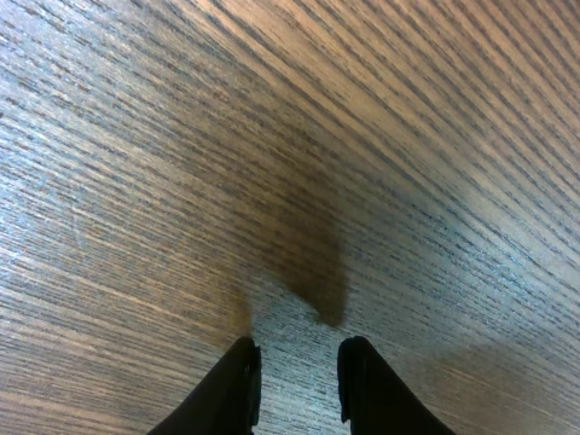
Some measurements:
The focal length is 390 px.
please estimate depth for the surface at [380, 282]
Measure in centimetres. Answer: 9.9 centimetres.
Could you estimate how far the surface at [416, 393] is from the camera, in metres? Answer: 0.118 metres.
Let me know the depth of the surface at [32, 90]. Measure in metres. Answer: 0.070 metres.
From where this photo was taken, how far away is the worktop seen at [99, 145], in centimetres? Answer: 7.6 centimetres.
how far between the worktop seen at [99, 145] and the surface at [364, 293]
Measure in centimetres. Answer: 6.9 centimetres.
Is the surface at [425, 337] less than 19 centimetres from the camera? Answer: Yes.
